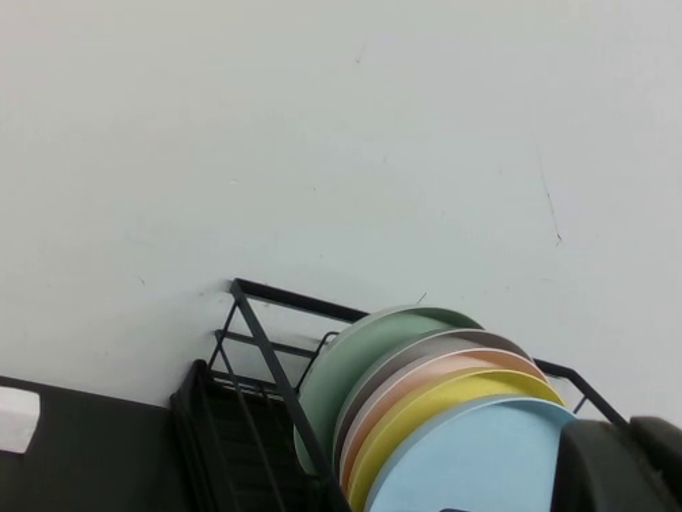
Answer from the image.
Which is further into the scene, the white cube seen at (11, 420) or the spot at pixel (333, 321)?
The spot at pixel (333, 321)
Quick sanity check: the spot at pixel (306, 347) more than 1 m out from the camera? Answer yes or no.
No
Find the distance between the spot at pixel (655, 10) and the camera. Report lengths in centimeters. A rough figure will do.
77 cm
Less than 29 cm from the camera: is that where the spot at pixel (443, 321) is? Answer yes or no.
No
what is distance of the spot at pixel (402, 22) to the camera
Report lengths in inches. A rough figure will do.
27 in
